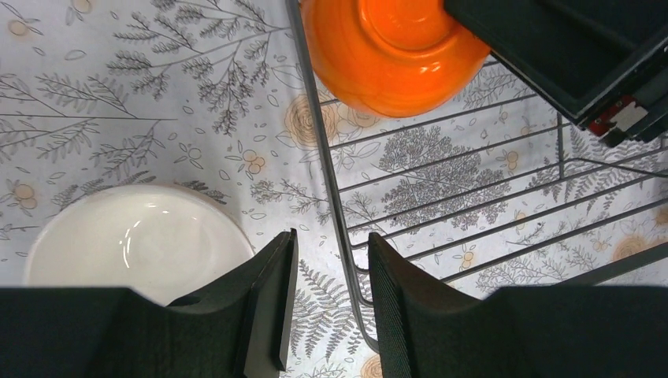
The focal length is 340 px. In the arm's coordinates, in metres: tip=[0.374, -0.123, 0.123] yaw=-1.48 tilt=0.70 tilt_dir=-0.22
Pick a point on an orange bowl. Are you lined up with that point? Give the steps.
Orange bowl: pixel (397, 57)
Where the gripper would land if it went straight down: (295, 186)
Offset right in the picture ~ 0.038 m
Offset up in the picture ~ 0.080 m
Picture right, in the arm's axes = (cos(yaw), sin(yaw)) = (cos(-1.48), sin(-1.48)) = (0.091, -0.996)
Picture up, in the arm's axes = (-sin(yaw), cos(yaw)) = (0.996, 0.091)
Move = offset right * picture right + offset up * picture up = 0.038 * (0.091, -0.996) + 0.080 * (0.996, 0.091) = (0.083, -0.031) m
Goal = tip + move = (0.374, -0.123) + (0.083, -0.031) = (0.457, -0.154) m
Distance to move = sqrt(0.083**2 + (-0.031)**2) = 0.089 m
Lined up (within 0.02 m)? 0.089 >= 0.02, so no
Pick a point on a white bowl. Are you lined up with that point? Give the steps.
White bowl: pixel (146, 238)
Where the gripper would land if it went straight down: (295, 186)
Offset right in the picture ~ -0.105 m
Offset up in the picture ~ -0.033 m
Picture right, in the arm's axes = (cos(yaw), sin(yaw)) = (cos(-1.48), sin(-1.48)) = (0.091, -0.996)
Picture up, in the arm's axes = (-sin(yaw), cos(yaw)) = (0.996, 0.091)
Move = offset right * picture right + offset up * picture up = -0.105 * (0.091, -0.996) + (-0.033) * (0.996, 0.091) = (-0.042, 0.102) m
Goal = tip + move = (0.374, -0.123) + (-0.042, 0.102) = (0.332, -0.021) m
Distance to move = sqrt((-0.042)**2 + 0.102**2) = 0.110 m
Lined up (within 0.02 m)? 0.110 >= 0.02, so no
